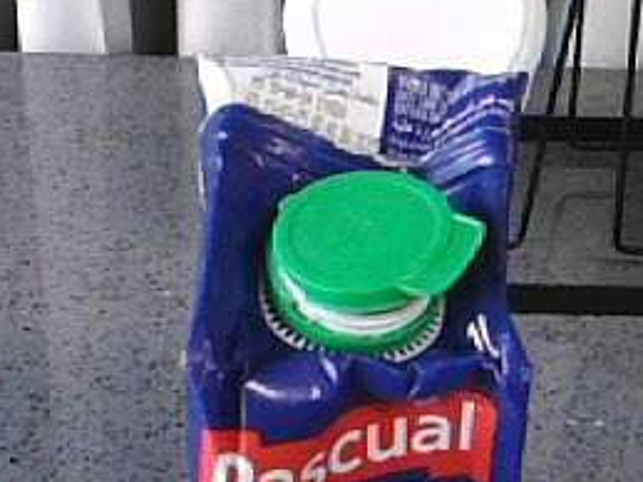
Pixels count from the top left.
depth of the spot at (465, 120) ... 223 mm.
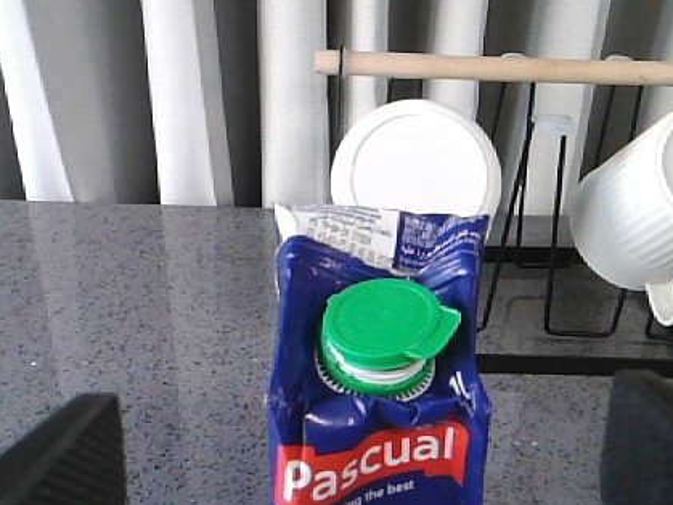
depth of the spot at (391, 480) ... 203 mm.
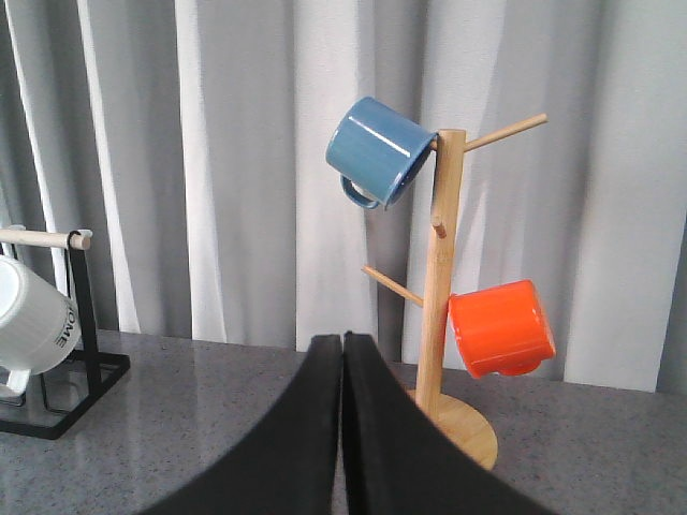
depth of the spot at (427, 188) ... 564 mm.
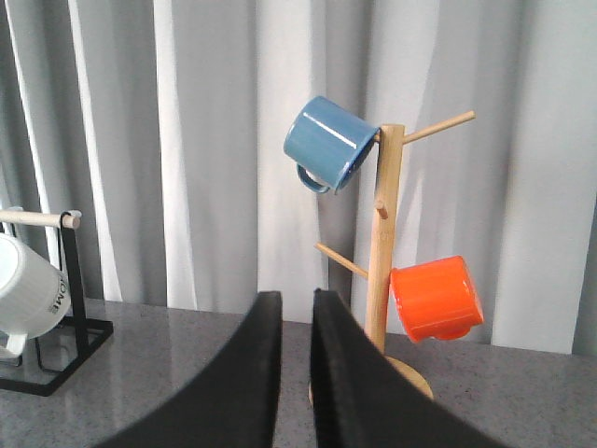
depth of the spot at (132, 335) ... 602 mm.
